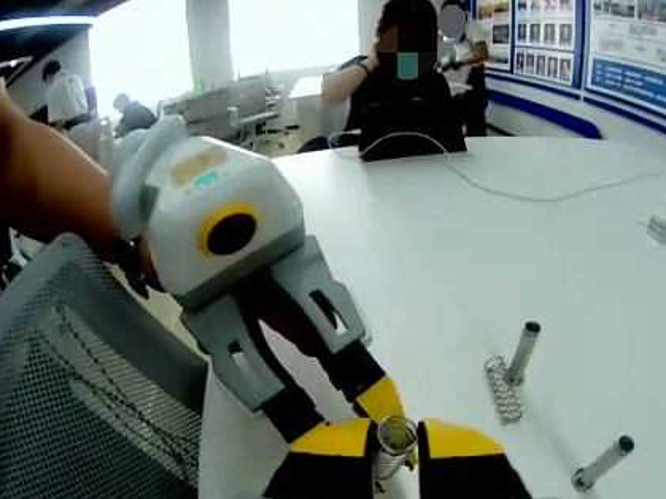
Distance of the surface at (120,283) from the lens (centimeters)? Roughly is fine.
23 cm
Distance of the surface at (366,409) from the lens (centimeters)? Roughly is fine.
15 cm
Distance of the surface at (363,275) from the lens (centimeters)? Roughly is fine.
35 cm
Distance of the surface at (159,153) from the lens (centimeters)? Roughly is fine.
14 cm
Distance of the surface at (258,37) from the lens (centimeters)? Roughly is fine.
371 cm
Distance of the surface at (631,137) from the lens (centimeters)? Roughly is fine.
162 cm
